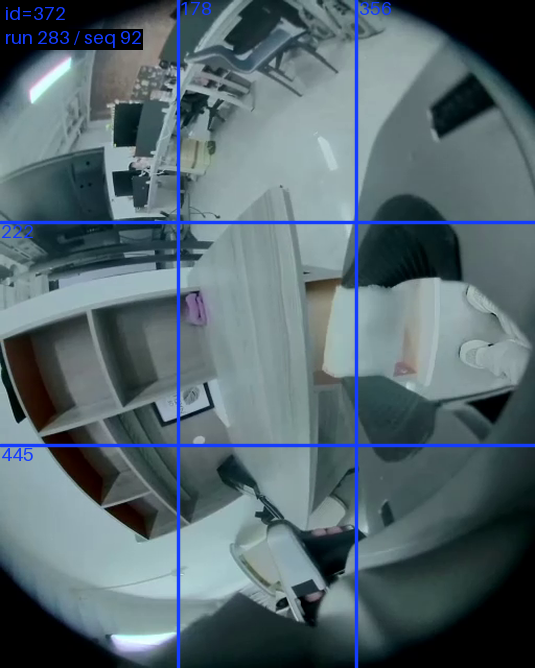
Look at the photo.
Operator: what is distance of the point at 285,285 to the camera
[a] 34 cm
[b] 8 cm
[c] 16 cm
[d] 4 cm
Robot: c
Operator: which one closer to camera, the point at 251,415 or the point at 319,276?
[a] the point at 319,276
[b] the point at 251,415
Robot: a
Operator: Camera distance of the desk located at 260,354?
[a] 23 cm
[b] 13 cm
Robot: a
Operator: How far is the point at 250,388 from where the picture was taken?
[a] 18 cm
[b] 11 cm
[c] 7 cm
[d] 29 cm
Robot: d
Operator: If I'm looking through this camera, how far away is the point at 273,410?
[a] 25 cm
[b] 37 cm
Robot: a
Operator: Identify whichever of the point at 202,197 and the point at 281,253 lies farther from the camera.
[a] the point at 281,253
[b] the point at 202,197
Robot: b
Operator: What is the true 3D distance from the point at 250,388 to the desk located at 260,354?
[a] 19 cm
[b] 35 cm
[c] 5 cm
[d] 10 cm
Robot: d
